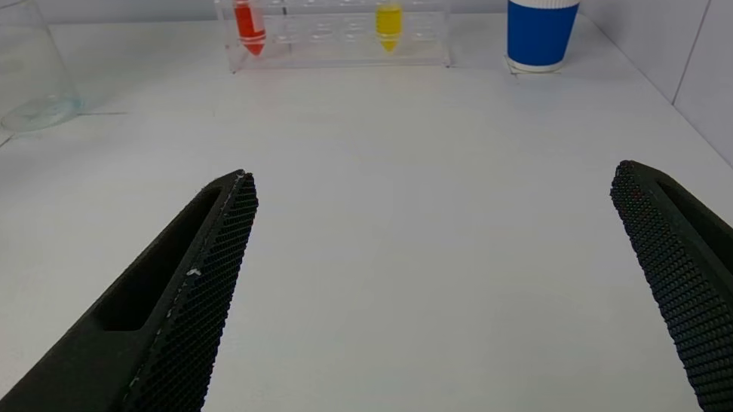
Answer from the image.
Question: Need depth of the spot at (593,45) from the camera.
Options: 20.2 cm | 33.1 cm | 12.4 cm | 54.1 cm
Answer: 54.1 cm

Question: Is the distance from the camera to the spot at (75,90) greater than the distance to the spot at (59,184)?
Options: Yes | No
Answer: Yes

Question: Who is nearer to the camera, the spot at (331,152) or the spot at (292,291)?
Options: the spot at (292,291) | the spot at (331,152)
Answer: the spot at (292,291)

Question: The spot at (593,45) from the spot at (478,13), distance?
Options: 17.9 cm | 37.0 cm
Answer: 17.9 cm

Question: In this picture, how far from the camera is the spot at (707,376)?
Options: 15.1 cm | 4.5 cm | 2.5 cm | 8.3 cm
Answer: 8.3 cm

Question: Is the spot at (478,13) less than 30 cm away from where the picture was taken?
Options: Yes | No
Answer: No

